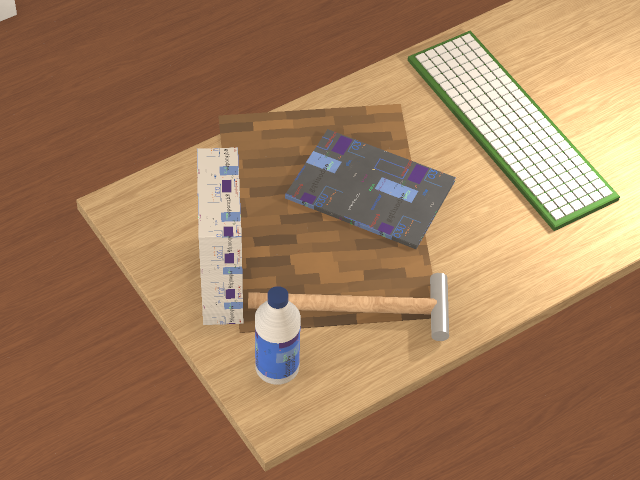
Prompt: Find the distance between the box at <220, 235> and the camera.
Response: 240cm

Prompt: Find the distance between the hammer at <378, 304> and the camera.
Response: 257cm

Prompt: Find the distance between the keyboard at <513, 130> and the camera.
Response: 281cm

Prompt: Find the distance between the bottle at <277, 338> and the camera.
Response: 241cm

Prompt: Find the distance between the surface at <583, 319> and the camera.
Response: 348cm

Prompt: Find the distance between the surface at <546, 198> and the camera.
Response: 272cm

